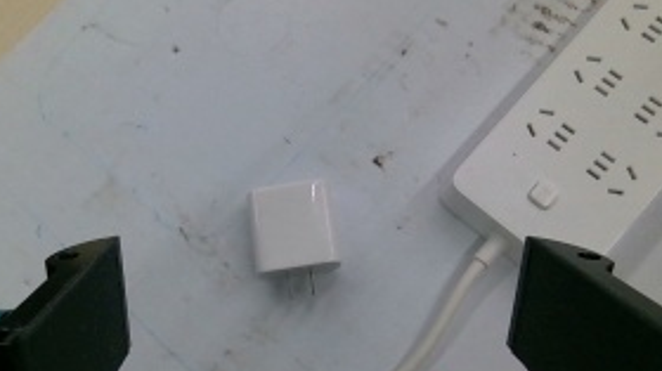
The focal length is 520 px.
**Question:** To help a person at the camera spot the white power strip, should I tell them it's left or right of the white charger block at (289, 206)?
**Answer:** right

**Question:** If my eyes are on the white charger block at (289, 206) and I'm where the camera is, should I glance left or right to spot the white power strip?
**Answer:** right

